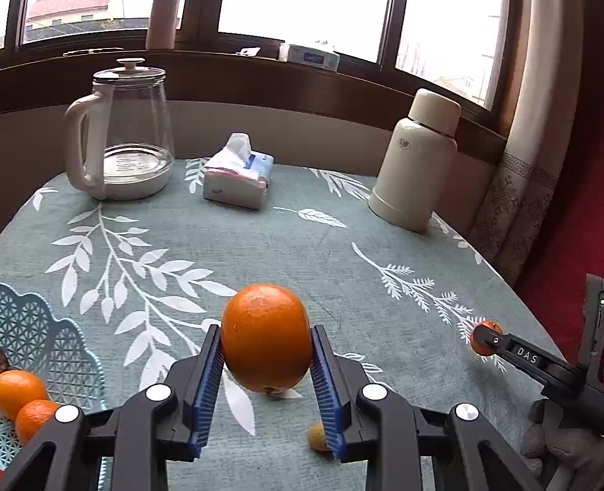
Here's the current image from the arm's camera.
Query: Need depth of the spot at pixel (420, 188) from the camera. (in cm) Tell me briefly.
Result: 51.1 cm or so.
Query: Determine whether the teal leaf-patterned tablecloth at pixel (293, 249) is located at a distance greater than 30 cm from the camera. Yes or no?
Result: yes
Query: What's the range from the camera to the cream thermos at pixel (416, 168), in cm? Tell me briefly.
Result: Around 49.5 cm.
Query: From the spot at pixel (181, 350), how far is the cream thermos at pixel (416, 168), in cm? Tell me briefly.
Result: About 45.0 cm, straight-line.
